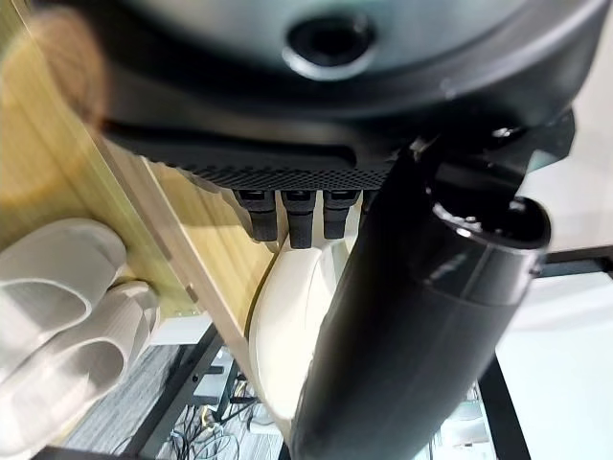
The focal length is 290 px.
- How far does the spot at pixel x=399, y=433 lie from the point of view of this shot?
[a] 42 mm
[b] 67 mm
[c] 16 mm
[d] 26 mm
- [b]
- How far does the spot at pixel x=347, y=393 lie from the point of view of this shot?
[a] 67 mm
[b] 35 mm
- [a]
- How far does the spot at pixel x=213, y=237 lie from the point of view of this shot?
[a] 296 mm
[b] 211 mm
[c] 150 mm
- [c]
- How far does the spot at pixel x=217, y=51 lie from the point of view of this shot?
[a] 131 mm
[b] 64 mm
[c] 44 mm
[d] 91 mm
- [c]
- How far does the spot at pixel x=544, y=220 lie from the point of view of this shot?
[a] 54 mm
[b] 32 mm
- [a]
- How far does the spot at pixel x=233, y=335 lie from the point of view of this shot?
[a] 80 mm
[b] 169 mm
- [b]
- How far is the spot at pixel x=465, y=241 from me, looking through this camera?
[a] 46 mm
[b] 82 mm
- [a]
